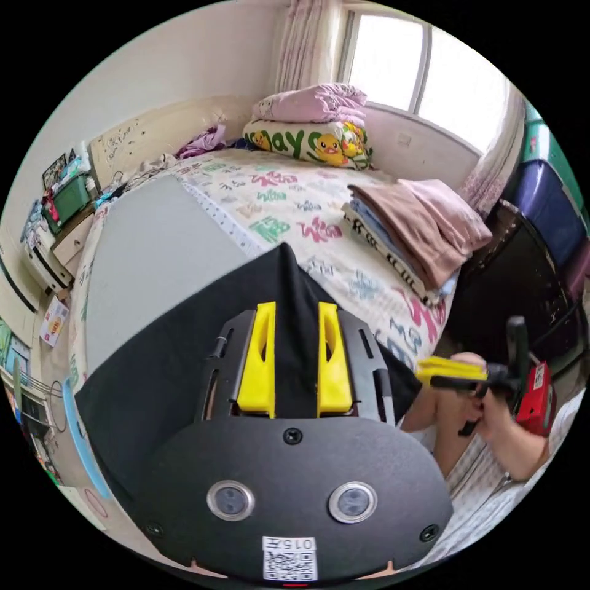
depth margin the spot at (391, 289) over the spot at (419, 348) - 7 cm
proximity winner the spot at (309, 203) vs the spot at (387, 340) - The spot at (387, 340)
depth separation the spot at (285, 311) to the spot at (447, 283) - 8 cm
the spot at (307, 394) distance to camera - 21 cm
